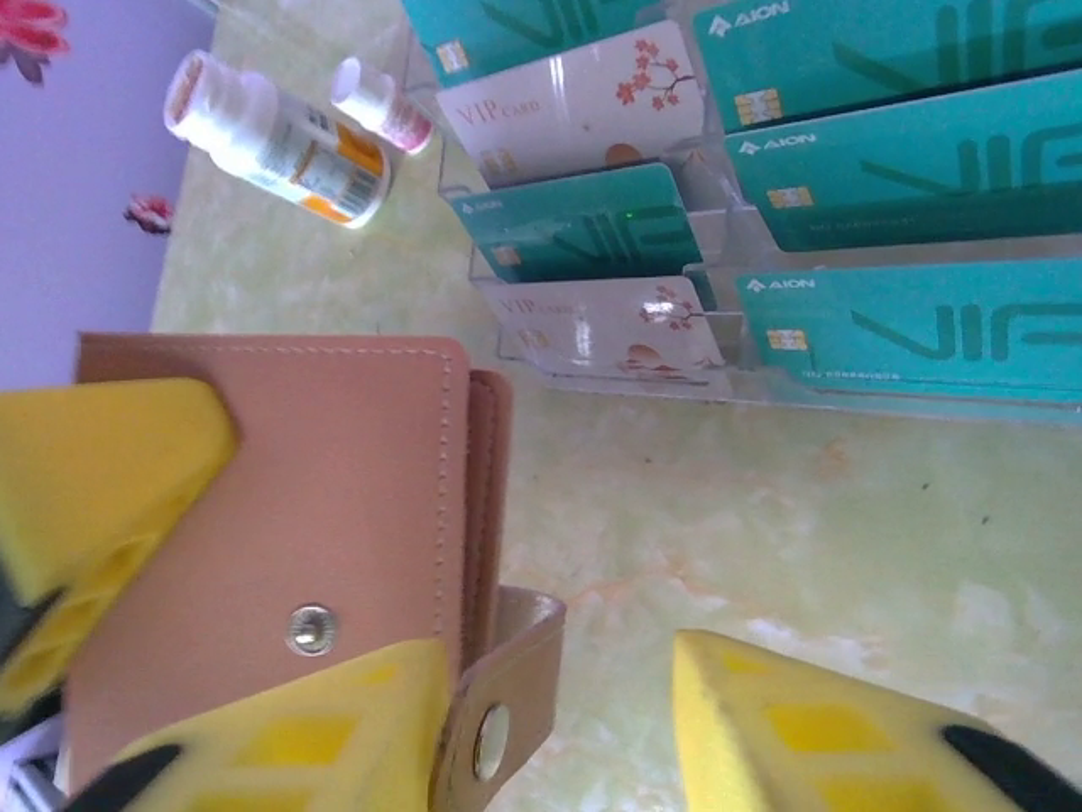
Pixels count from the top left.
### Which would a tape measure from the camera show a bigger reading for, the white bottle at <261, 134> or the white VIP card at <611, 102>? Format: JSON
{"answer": "the white bottle"}

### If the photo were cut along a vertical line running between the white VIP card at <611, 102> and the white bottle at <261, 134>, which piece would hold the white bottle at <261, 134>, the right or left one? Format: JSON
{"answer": "left"}

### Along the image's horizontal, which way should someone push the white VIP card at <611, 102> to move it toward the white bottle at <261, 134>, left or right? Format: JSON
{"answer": "left"}

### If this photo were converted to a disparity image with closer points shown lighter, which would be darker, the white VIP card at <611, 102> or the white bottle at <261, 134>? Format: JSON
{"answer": "the white bottle"}

